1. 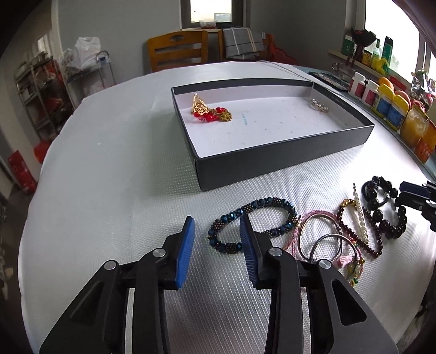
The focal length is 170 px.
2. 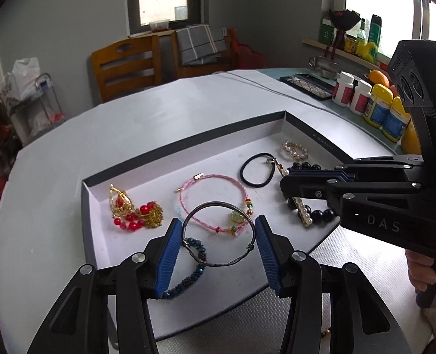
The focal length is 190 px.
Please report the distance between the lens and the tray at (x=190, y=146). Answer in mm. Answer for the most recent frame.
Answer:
About 213 millimeters
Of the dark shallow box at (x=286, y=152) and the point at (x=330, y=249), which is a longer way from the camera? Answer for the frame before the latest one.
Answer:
The dark shallow box at (x=286, y=152)
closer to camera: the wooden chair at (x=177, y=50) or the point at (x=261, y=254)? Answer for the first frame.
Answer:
The point at (x=261, y=254)
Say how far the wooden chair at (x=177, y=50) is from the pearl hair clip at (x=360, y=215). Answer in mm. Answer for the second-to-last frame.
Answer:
About 1267 millimeters
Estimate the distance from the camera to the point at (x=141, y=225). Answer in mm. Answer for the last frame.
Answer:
About 170 millimeters
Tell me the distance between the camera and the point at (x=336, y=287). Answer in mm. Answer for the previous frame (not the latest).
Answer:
About 47 millimeters
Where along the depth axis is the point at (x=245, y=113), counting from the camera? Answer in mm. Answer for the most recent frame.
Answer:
About 329 millimeters
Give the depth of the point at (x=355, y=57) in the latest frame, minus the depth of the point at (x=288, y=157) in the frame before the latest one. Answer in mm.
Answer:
391 millimeters
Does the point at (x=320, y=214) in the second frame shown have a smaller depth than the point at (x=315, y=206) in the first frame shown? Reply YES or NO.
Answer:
NO
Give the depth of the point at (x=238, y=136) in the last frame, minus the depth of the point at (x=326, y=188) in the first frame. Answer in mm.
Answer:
94 millimeters
